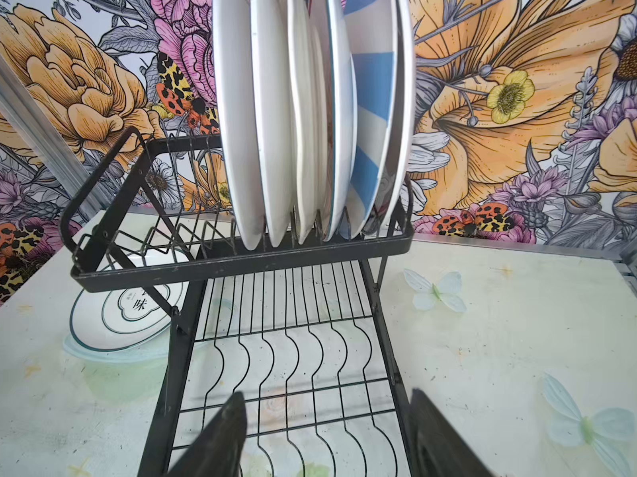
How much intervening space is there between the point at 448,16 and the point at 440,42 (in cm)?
2.5

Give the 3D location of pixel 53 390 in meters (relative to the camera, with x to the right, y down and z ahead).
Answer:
(-0.383, 0.206, 0.389)

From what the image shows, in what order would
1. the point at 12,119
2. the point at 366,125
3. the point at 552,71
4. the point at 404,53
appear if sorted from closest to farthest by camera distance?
the point at 404,53, the point at 366,125, the point at 552,71, the point at 12,119

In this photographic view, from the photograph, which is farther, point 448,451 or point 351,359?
point 351,359

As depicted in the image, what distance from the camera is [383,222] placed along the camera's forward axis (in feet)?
0.674

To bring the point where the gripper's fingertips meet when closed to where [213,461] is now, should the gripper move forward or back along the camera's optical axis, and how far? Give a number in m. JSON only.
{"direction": "back", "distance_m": 0.027}

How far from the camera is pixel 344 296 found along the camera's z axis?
1.470 ft

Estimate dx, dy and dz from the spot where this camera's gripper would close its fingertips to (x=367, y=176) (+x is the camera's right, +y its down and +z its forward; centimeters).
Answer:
(3.2, -9.4, 9.4)

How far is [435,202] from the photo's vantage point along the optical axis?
1.733 ft

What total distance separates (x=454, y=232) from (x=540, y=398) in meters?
0.311

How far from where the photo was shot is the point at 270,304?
0.444 m

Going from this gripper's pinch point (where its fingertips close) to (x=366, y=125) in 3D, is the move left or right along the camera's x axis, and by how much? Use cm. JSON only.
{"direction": "right", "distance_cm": 3.0}

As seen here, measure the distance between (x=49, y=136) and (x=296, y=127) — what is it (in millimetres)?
705

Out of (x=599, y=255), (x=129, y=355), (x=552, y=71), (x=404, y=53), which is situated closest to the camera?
(x=404, y=53)

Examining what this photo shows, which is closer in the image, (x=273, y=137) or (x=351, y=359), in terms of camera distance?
(x=273, y=137)

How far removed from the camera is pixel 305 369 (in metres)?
0.375

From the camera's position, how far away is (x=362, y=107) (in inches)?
7.31

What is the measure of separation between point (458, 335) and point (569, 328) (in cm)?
17.9

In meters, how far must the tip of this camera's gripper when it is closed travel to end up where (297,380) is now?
0.308

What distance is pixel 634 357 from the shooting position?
1.217 feet

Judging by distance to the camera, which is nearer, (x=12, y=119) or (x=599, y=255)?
(x=599, y=255)

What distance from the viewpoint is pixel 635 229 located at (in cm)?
48.5

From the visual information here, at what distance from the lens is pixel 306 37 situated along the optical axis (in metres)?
0.159

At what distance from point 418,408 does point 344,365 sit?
31.6cm

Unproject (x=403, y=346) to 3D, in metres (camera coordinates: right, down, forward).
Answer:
(0.132, 0.157, 0.399)

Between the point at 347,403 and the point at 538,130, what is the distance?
18.63 inches

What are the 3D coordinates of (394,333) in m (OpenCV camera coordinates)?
(0.121, 0.143, 0.416)
